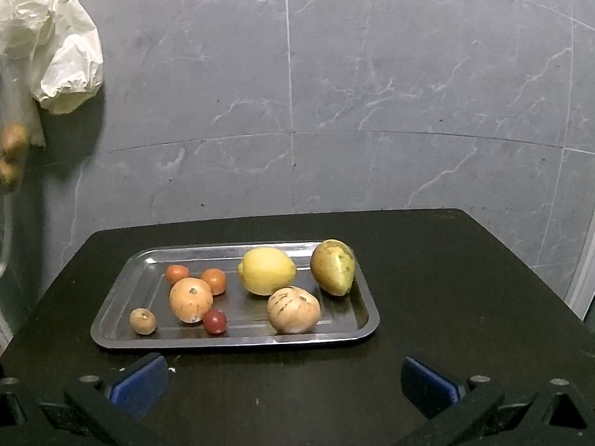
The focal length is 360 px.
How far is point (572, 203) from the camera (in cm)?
59.8
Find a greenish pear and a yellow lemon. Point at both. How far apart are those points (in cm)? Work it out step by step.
Greenish pear: at (333, 268), depth ≈ 37.5 cm
Yellow lemon: at (266, 270), depth ≈ 37.5 cm
Gap in the image plane ≈ 6.9 cm
Depth gap = 37.5 − 37.5 = 0.0 cm
Distance = √(gap in the image plane² + depth gap²) = √(6.9² + 0.0²) = 6.9 cm
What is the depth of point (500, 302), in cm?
36.1
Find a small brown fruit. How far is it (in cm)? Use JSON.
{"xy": [143, 321], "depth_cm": 33.9}
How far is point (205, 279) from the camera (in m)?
0.40
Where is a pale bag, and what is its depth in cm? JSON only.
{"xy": [54, 50], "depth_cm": 39.1}
